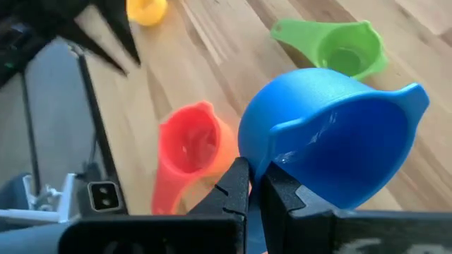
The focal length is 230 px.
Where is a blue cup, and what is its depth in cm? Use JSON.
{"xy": [330, 127], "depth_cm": 13.9}
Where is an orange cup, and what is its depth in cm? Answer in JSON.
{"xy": [198, 150], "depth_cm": 31.2}
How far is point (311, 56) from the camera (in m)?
0.256
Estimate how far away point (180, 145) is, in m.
0.296
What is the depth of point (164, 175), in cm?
26.9
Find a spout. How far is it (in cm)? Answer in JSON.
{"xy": [412, 99], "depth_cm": 8.9}
